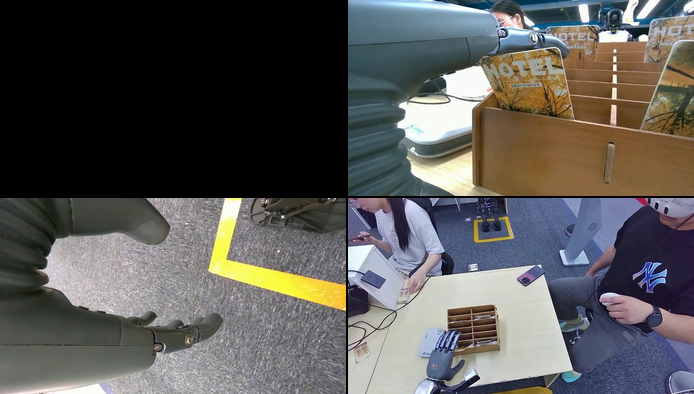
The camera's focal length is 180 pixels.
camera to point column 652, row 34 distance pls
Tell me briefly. The camera depth at point column 652, row 34 is 16.2 cm.
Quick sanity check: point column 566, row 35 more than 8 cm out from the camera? yes
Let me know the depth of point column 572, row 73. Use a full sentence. The camera is separated from point column 572, row 73 by 17.6 cm.
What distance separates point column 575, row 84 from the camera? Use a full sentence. The distance between the camera and point column 575, row 84 comes out to 15.4 cm.
